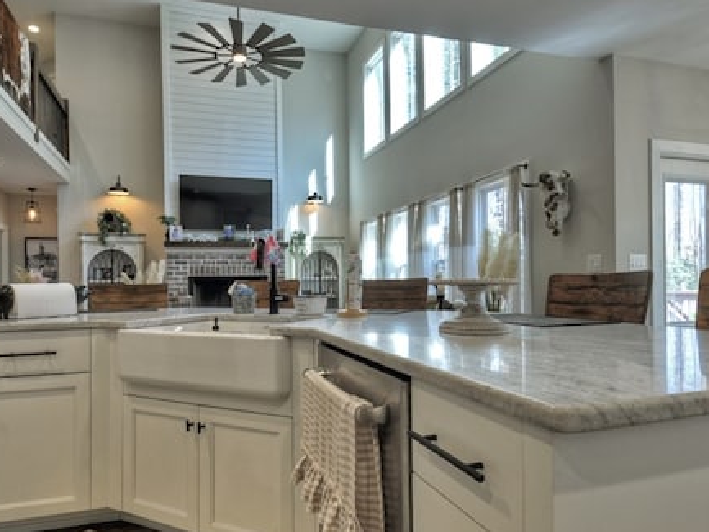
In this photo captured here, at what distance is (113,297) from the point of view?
268 centimetres

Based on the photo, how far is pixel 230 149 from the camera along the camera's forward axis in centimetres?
733

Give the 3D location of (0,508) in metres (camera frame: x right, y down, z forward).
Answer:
(-1.49, 1.02, 1.93)

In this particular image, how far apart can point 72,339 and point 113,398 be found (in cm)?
32

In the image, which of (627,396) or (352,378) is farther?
(352,378)

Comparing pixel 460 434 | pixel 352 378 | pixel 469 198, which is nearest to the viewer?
pixel 460 434

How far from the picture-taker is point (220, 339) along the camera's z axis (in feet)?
5.77

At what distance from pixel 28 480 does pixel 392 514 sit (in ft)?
5.89

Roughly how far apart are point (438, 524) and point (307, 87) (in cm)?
834

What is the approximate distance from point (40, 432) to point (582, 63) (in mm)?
4142

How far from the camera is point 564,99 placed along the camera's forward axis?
3881 millimetres

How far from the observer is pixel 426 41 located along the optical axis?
5.97 m

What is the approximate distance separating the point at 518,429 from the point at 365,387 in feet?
1.76

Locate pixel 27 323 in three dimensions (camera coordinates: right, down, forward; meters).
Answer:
(-1.41, 0.25, 1.98)

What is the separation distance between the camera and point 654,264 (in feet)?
11.7

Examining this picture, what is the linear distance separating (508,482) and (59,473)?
2.11 metres

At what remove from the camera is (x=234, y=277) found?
7.12 meters

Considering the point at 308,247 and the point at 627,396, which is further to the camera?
the point at 308,247

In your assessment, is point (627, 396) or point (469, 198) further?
point (469, 198)

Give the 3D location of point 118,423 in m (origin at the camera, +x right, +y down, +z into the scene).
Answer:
(-1.05, 0.70, 2.07)

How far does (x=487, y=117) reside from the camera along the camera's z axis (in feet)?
15.6

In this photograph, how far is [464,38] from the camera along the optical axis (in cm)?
332

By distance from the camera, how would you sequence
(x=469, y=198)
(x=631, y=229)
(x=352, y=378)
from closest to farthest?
1. (x=352, y=378)
2. (x=631, y=229)
3. (x=469, y=198)
